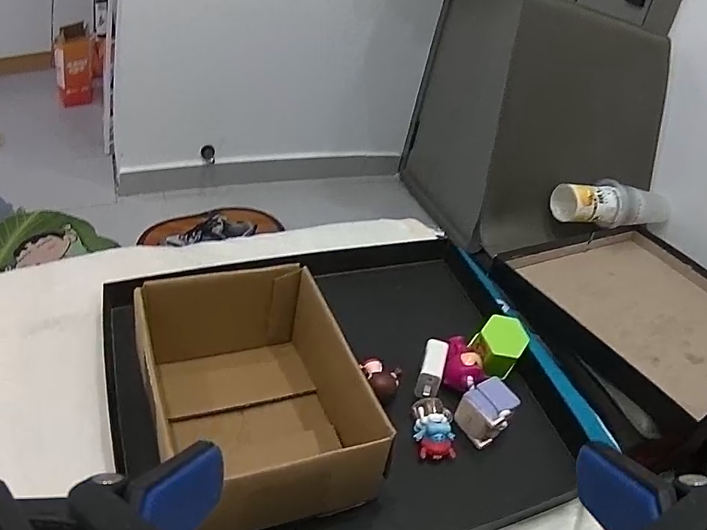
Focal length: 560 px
For the green hexagon block, is its width over 0.03 metres? -> yep
The black tray is how far from the camera? -> 0.47 metres
Give the depth of the empty cardboard box relative to the camera. -> 0.51 metres
